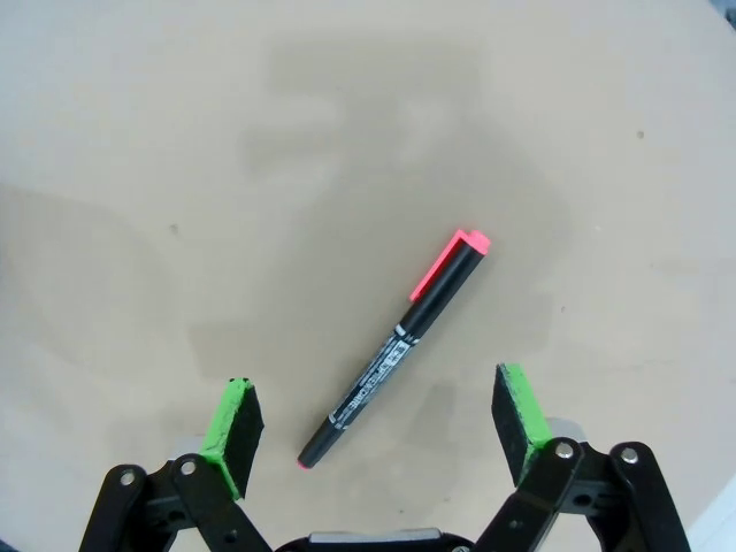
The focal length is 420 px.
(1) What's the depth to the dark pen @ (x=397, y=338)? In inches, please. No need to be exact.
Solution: around 6 in
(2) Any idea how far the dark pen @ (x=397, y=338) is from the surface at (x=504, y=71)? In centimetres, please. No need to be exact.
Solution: around 11 cm
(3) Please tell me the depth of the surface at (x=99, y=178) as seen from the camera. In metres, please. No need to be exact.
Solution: around 0.14 m
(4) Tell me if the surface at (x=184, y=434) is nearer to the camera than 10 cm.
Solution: no
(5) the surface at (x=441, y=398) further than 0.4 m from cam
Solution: no
